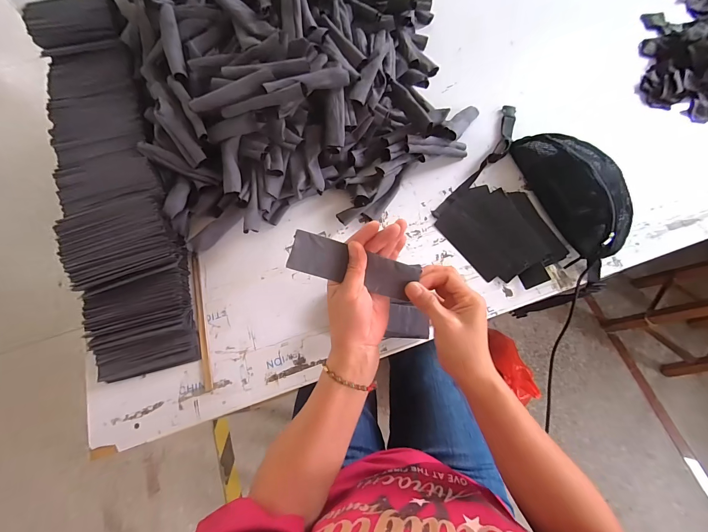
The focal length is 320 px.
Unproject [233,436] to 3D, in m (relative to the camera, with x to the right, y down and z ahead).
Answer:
(-0.449, 0.637, 1.180)

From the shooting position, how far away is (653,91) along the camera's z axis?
2.366ft

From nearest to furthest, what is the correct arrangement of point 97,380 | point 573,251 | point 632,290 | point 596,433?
1. point 97,380
2. point 573,251
3. point 596,433
4. point 632,290

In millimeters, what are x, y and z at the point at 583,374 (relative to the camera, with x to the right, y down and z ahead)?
(885, 418, 1218)

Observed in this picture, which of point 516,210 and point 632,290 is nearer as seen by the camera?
point 516,210

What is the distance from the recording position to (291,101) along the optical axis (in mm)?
559

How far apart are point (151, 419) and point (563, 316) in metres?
1.416

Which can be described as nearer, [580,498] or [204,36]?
[580,498]

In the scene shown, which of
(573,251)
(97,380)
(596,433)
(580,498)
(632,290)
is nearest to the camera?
(580,498)

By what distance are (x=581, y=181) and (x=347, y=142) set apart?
1.444 ft

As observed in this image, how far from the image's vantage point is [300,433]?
1.142 feet

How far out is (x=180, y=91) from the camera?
58.9cm

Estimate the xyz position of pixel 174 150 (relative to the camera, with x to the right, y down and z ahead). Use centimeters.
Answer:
(-32.6, -20.9, 57.3)

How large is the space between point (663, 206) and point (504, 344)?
0.562 m

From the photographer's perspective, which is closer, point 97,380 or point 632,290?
point 97,380

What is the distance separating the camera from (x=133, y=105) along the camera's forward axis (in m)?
0.618

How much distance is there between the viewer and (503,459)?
344 millimetres

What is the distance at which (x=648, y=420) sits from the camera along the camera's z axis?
1.175 meters

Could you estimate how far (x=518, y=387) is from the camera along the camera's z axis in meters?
0.905

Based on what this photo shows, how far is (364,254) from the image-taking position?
1.139ft

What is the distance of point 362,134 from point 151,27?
47.3 centimetres

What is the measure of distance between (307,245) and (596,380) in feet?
4.513

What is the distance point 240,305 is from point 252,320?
0.035 metres
